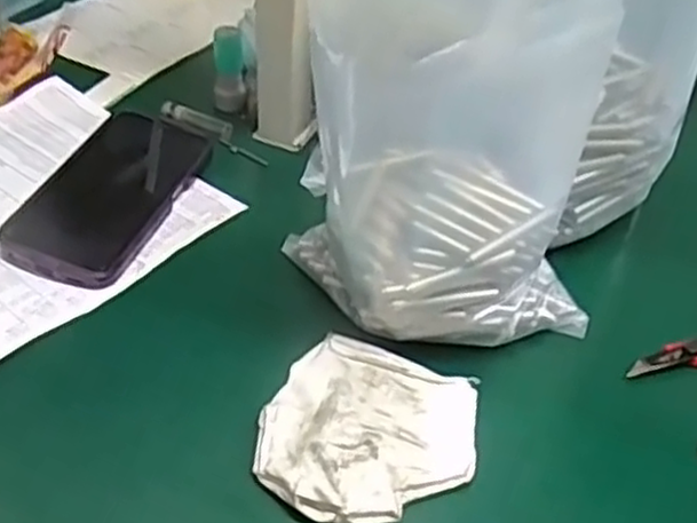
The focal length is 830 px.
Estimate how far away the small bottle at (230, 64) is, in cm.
62.5
